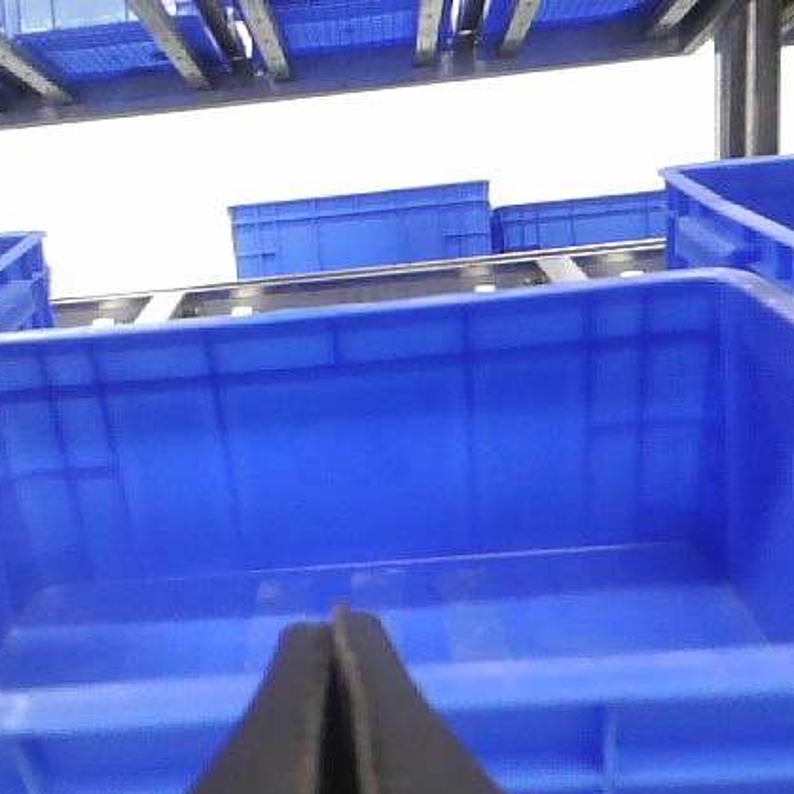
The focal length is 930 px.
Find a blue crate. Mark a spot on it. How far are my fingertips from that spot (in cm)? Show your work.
Where the fingertips would meet: at (338, 689), depth ≈ 11.7 cm
Blue crate: at (427, 222), depth ≈ 151.2 cm
Forward = object depth - fingertip depth = 151.2 - 11.7 = 139.5 cm
Right of the fingertips ≈ 18.0 cm
Down from the fingertips ≈ -37.3 cm
Distance = √(forward² + right² + down²) = √(139.5² + 18.0² + (-37.3)²) = 145.5 cm
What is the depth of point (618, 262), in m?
1.139
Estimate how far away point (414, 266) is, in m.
1.194
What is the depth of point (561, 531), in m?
0.544
